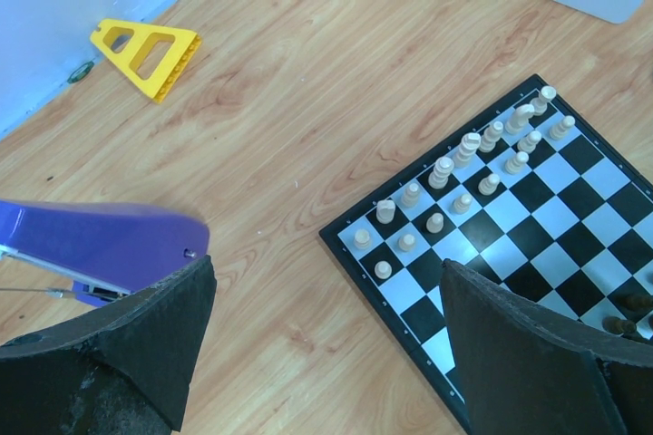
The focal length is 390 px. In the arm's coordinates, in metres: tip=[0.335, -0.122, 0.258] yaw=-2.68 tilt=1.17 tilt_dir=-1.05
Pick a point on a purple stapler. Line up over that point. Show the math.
Purple stapler: at (113, 245)
Where the gripper would land: (362, 306)
Error right in the picture ≈ -0.178 m
Error up in the picture ≈ 0.036 m
Picture right, in the arm's axes = (cos(yaw), sin(yaw)) = (cos(-2.68), sin(-2.68)) = (-0.895, -0.445)
Picture up, in the arm's axes = (-sin(yaw), cos(yaw)) = (0.445, -0.895)
Move = error right * picture right + error up * picture up = -0.178 * (-0.895, -0.445) + 0.036 * (0.445, -0.895) = (0.175, 0.047) m
New position = tip + move = (0.335, -0.122) + (0.175, 0.047) = (0.510, -0.075) m
Length of the move = sqrt(0.175^2 + 0.047^2) = 0.181 m
Lined up before the move (within 0.02 m)? 0.181 >= 0.02, so no
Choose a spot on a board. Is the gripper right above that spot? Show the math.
Board: at (570, 237)
Where the gripper would land: (362, 306)
Error right in the picture ≈ 0.195 m
Error up in the picture ≈ 0.062 m
Picture right, in the arm's axes = (cos(yaw), sin(yaw)) = (cos(-2.68), sin(-2.68)) = (-0.895, -0.445)
Picture up, in the arm's axes = (-sin(yaw), cos(yaw)) = (0.445, -0.895)
Move = error right * picture right + error up * picture up = 0.195 * (-0.895, -0.445) + 0.062 * (0.445, -0.895) = (-0.147, -0.142) m
New position = tip + move = (0.335, -0.122) + (-0.147, -0.142) = (0.188, -0.264) m
Length of the move = sqrt((-0.147)^2 + (-0.142)^2) = 0.204 m
Lined up (within 0.02 m)? 0.204 >= 0.02, so no
